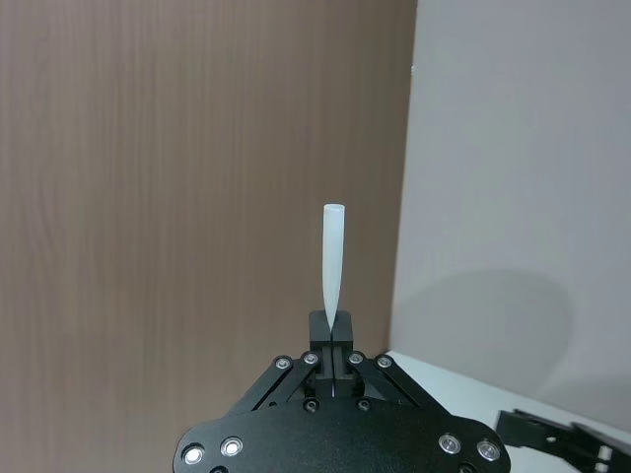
> Check: the point at (409, 400) nearer than 10in to camera? Reply YES or NO.
YES
> Does the point at (620, 215) sit beyond the 10in mark from the camera? Reply YES or NO.
YES
> What's the depth to the point at (22, 412), in inches? Digits only.
13.5
> distance from camera to the point at (140, 224), in inches? Digits only.
15.9
> So how much further back is the point at (369, 89) than the point at (107, 357), then, in inches? Digits only.
11.8
